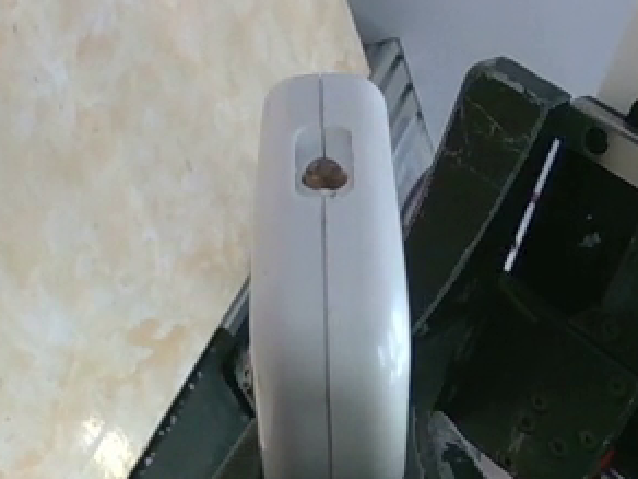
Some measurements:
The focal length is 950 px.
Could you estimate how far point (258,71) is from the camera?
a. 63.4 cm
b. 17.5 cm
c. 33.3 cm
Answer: a. 63.4 cm
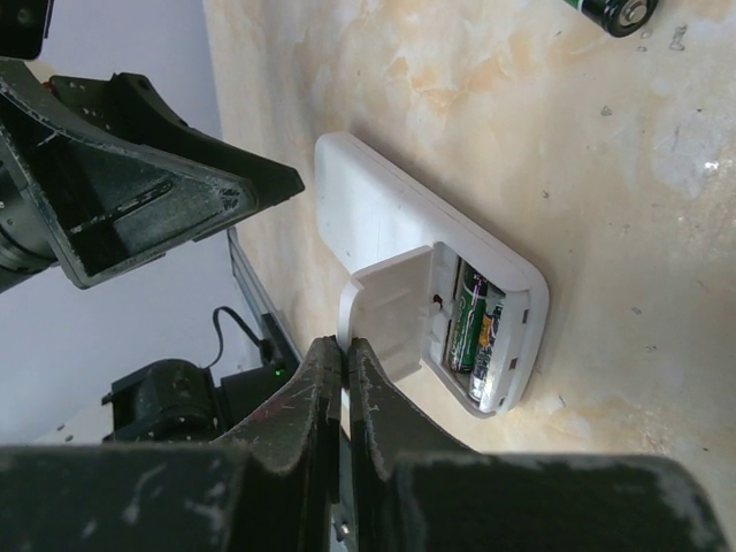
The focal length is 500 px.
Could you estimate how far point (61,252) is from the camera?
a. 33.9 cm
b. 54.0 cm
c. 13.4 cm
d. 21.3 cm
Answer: d. 21.3 cm
